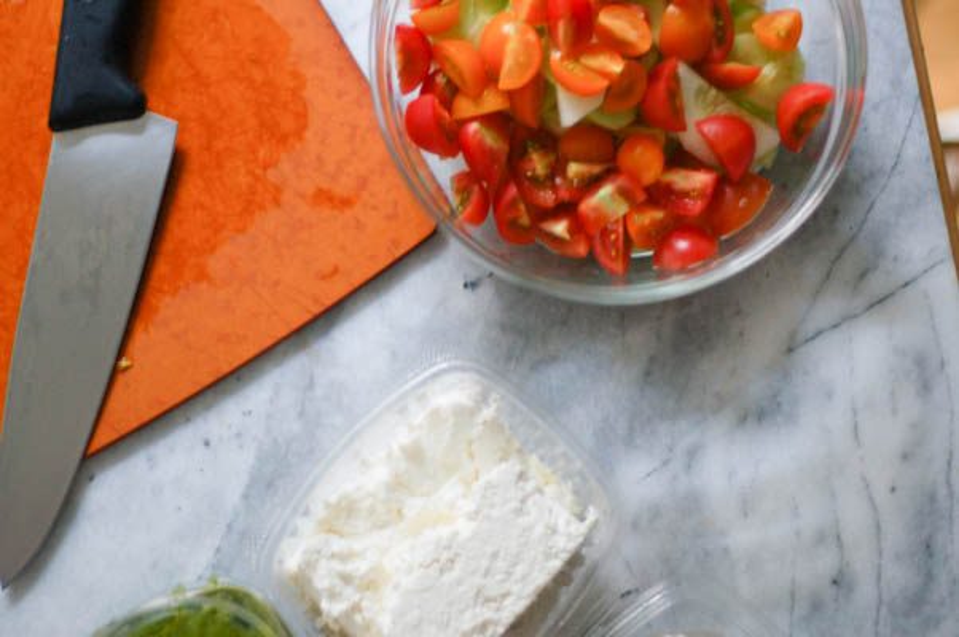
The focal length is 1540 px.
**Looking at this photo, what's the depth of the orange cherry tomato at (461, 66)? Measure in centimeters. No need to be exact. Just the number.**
58

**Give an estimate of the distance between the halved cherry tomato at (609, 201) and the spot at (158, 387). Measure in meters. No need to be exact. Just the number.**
0.21

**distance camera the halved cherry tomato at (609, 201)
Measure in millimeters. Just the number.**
593

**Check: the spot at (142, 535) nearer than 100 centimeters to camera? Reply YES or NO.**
YES

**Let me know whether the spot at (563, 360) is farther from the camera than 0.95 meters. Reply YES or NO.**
NO

